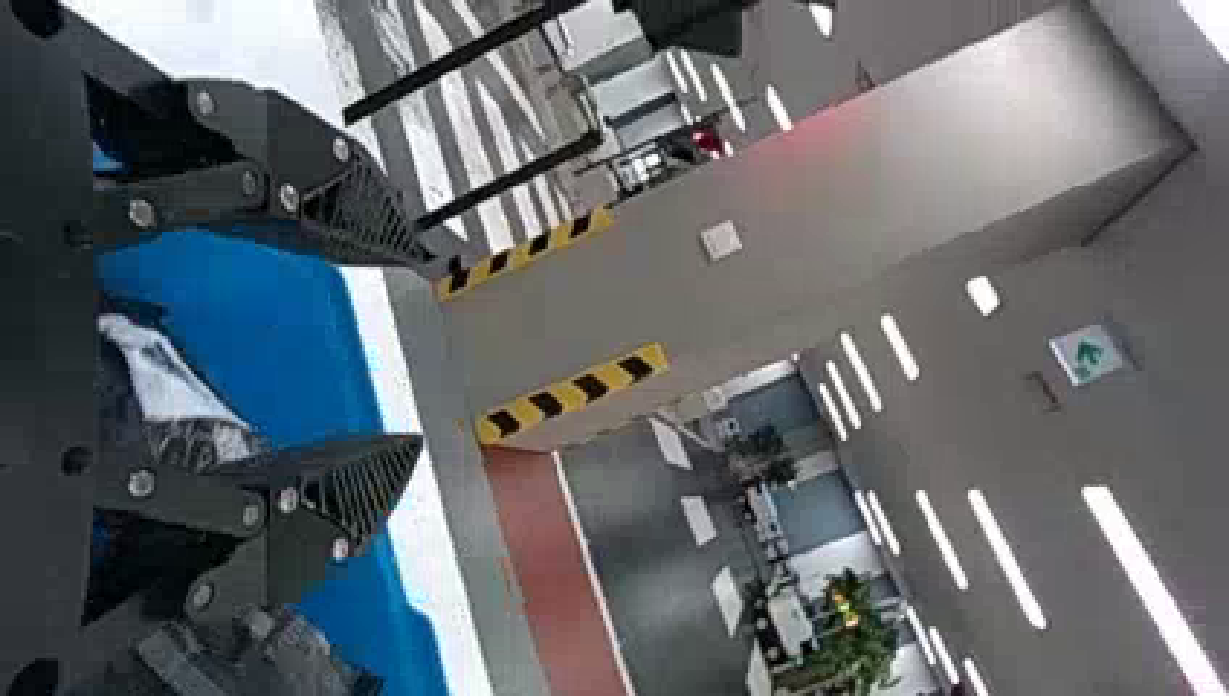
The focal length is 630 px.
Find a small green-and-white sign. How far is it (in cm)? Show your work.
Location: (1085, 349)
Opposite edges: (1061, 365), (1115, 342)
Apparent size = √((1115 − 1061)² + (365 − 342)²) = 59 px
Actual size ≈ 25.0 cm
Distance from the camera = focal length × actual size ÷ apparent size = 630 × 25.0 ÷ 59 = 266.9 cm
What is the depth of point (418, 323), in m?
2.412
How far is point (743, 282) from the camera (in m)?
2.332
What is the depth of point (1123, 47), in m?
2.170
